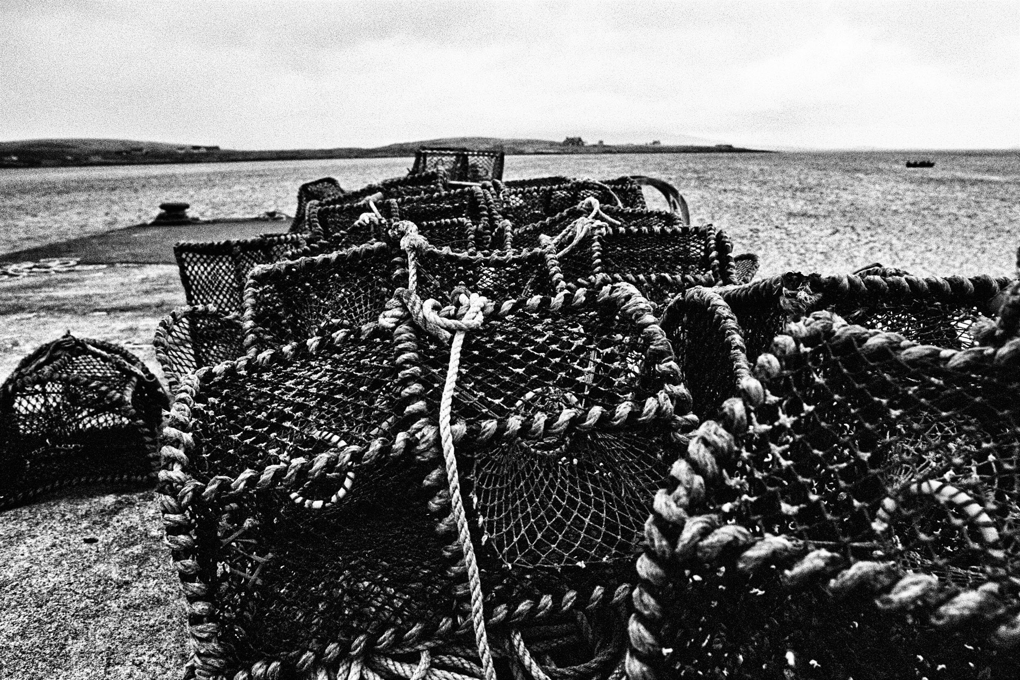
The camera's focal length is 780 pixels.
Q: depth of the rope knot at (442, 322)
Report lengths in millimeters. Return JSON.
A: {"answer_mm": 1175}
Q: For the spot at (616, 552) and the lobster trap at (633, 249), which is farther from the camera? Return JSON.
A: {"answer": "lobster trap at (633, 249)"}
Q: What is the distance between the camera and the spot at (807, 418)? Report lengths in millimeters. Return JSON.
A: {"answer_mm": 921}
Q: Give the depth of the spot at (732, 505) relative to the camera. Report lengths in millimeters. Return JSON.
A: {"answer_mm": 863}
Q: camera to the spot at (354, 559) distance pls
Report lengths in millimeters. Return JSON.
A: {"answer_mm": 1173}
Q: What's the straight distance from the lobster trap at (633, 249) over to the rope knot at (442, 322)? Report lengths in millimeters. Return JSON.
A: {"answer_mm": 806}
